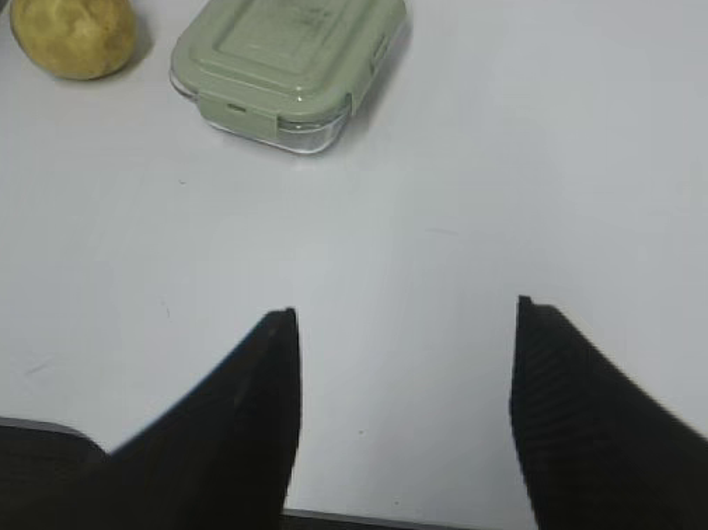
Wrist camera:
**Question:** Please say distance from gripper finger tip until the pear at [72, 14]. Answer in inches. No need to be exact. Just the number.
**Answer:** 14

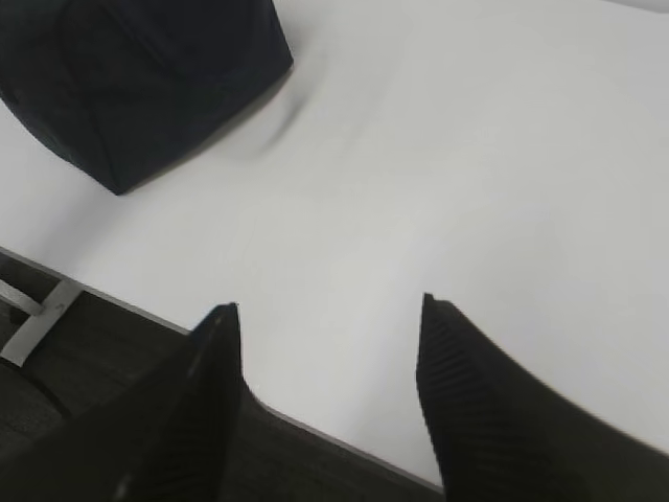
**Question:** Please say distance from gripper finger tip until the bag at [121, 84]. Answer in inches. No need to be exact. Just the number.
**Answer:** 14

